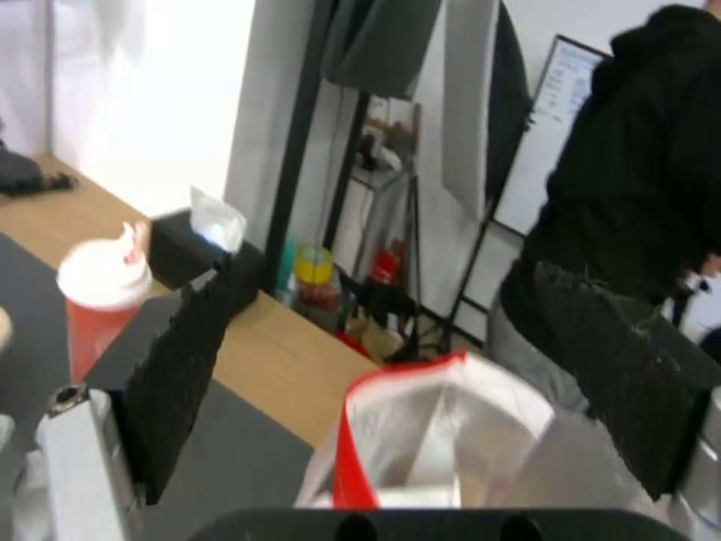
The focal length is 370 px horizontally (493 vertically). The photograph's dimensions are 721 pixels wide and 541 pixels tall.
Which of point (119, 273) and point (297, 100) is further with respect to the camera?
point (297, 100)

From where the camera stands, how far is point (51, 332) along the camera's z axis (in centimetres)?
57.7

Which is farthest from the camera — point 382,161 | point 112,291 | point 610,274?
point 382,161

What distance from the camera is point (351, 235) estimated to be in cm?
187.6

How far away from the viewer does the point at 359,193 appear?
1808 mm

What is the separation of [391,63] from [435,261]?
80.76 inches

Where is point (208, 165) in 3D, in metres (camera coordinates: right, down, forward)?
(-0.352, -0.181, 0.845)

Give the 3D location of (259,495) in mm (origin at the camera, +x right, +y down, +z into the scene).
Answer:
(-143, 240, 514)

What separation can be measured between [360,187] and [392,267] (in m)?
1.118

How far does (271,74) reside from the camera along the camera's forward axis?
2.826ft

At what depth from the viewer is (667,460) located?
0.259ft

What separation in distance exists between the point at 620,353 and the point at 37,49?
4.016ft

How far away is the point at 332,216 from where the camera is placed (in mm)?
1499

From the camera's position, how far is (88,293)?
40.5cm

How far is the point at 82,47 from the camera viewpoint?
0.875 metres

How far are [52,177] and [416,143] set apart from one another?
2.049m

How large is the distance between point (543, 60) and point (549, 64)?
0.049 meters

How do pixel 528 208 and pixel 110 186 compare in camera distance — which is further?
pixel 528 208

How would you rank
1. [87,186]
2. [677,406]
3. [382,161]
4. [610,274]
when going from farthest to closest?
[382,161], [87,186], [610,274], [677,406]

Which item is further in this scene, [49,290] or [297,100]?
[297,100]

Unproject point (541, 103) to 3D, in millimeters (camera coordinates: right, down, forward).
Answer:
(1135, -784, 2281)

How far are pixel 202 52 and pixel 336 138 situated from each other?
600 mm

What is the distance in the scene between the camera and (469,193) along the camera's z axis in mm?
1650
